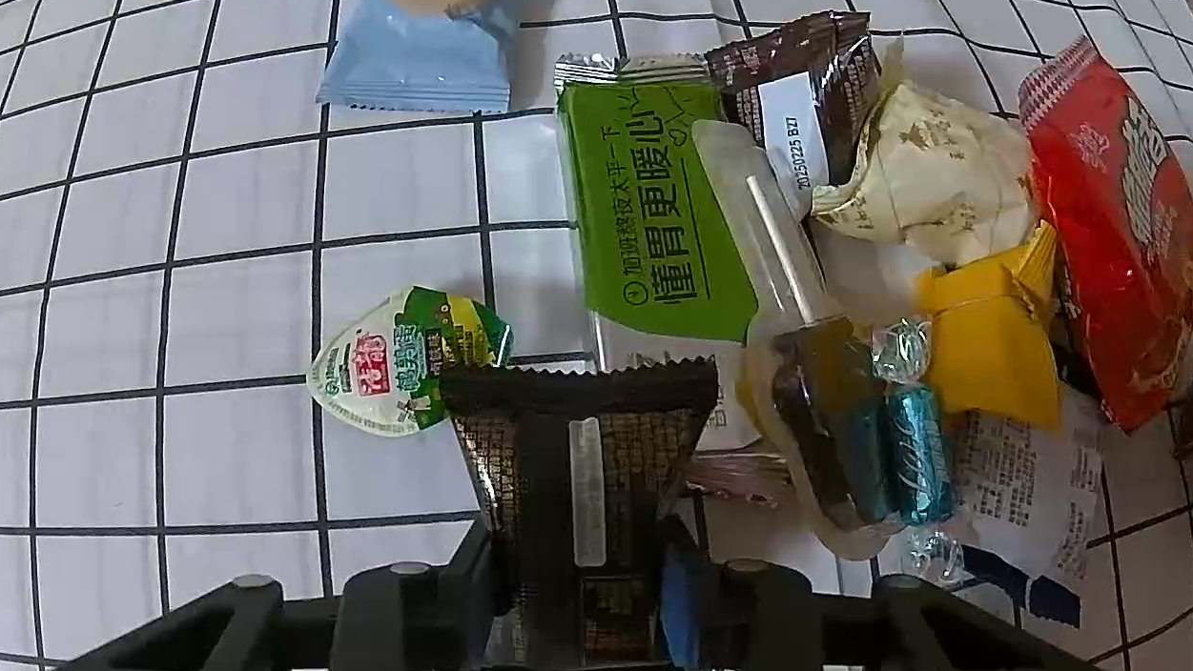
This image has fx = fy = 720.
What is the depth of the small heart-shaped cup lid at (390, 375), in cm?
17.5
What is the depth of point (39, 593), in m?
0.155
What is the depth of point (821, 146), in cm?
17.8
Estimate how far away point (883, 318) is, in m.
0.196
